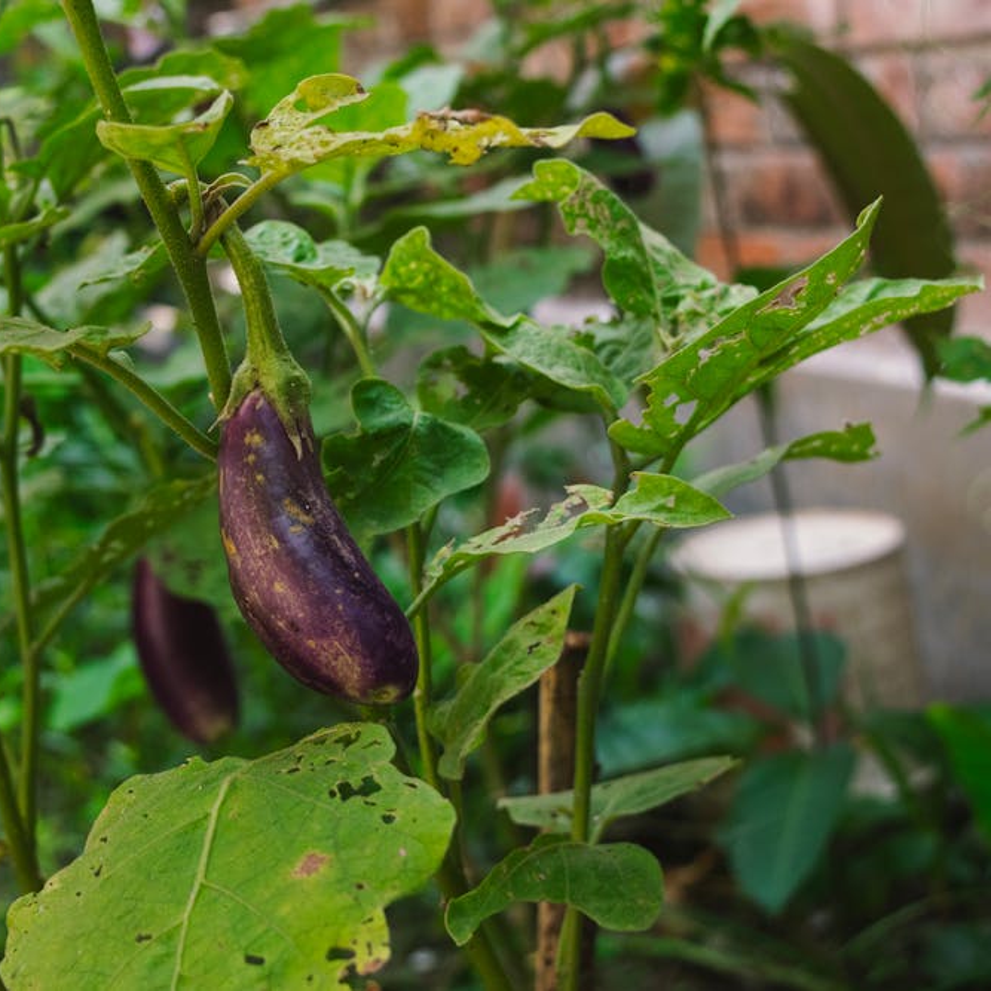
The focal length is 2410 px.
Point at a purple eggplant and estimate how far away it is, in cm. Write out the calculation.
Location: (303, 565)
Edge pixels: (232, 413), (372, 702)
Apparent size = sqrt((372 - 232)^2 + (702 - 413)^2) = 321 px
Actual size ≈ 12.2 cm
Distance = focal length * actual size / apparent size = 2410 * 12.2 / 321 = 91.6 cm
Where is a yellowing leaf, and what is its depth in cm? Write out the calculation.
Location: (424, 132)
Edge pixels: (254, 130), (632, 132)
Apparent size = sqrt((632 - 254)^2 + (132 - 130)^2) = 378 px
Actual size ≈ 13.7 cm
Distance = focal length * actual size / apparent size = 2410 * 13.7 / 378 = 87.3 cm
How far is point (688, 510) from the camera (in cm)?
89.8
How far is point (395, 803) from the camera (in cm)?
88.6
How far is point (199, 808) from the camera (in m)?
0.915
